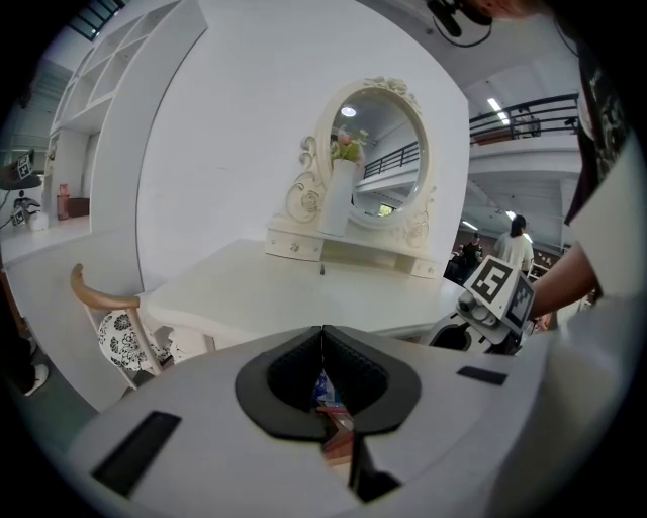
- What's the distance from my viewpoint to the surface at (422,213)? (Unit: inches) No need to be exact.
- about 25 inches
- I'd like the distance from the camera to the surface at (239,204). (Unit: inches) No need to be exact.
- about 20 inches
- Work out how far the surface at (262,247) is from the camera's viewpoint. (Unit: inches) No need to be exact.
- about 20 inches
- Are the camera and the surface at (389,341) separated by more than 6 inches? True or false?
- false
